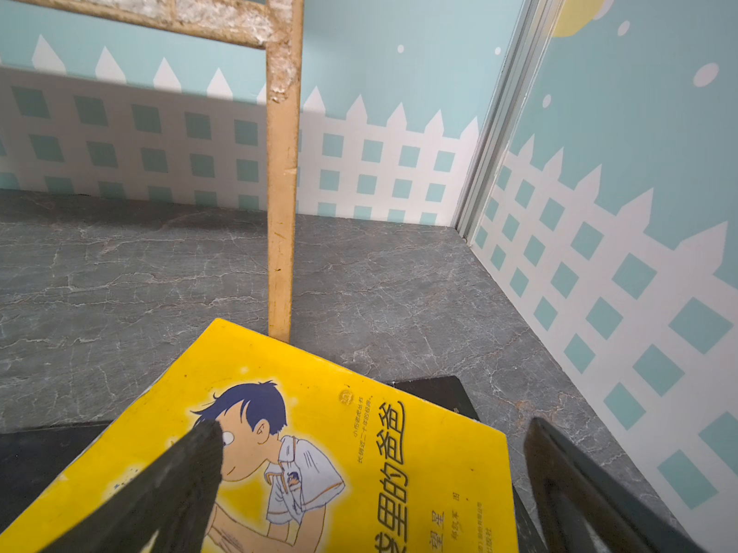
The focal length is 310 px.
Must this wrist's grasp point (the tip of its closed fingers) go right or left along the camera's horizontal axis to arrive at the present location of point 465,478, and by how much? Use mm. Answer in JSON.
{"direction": "right", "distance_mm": 54}

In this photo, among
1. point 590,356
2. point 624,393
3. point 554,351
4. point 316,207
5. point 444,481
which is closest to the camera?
point 444,481

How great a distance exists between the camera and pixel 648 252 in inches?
10.71

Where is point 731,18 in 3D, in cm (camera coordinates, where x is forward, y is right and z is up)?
(21.8, 26.8, 17.9)

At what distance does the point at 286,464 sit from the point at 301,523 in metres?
0.026

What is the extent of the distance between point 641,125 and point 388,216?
33.7 centimetres

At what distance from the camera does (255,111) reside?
410mm

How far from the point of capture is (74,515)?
0.136 meters

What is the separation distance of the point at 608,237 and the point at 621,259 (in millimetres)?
25

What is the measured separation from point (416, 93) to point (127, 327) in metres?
0.424

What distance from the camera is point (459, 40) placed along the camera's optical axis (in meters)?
0.402

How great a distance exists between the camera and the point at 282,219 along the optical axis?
5.52 inches

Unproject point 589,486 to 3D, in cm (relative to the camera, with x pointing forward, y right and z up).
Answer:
(6.9, 4.8, -4.3)

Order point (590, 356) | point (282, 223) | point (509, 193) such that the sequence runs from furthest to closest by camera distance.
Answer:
point (509, 193) → point (590, 356) → point (282, 223)

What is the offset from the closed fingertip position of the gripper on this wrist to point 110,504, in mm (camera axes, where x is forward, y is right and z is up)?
(-28, -55, 2)

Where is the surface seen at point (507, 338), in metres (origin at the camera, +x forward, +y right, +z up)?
(0.324, 0.144, -0.060)

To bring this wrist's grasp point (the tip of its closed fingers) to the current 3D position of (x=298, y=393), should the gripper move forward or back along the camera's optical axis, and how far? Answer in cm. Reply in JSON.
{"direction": "forward", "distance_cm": 9.9}

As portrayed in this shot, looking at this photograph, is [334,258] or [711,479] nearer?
[711,479]

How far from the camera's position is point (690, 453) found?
0.801ft

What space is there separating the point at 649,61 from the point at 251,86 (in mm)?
429

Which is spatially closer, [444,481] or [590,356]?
[444,481]

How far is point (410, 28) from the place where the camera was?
1.270 ft

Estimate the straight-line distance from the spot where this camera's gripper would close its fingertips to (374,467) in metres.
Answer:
0.091

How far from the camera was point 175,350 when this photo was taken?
24.7cm

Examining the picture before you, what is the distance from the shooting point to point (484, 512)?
0.544ft

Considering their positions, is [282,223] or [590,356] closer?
[282,223]

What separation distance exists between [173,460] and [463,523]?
0.478 ft
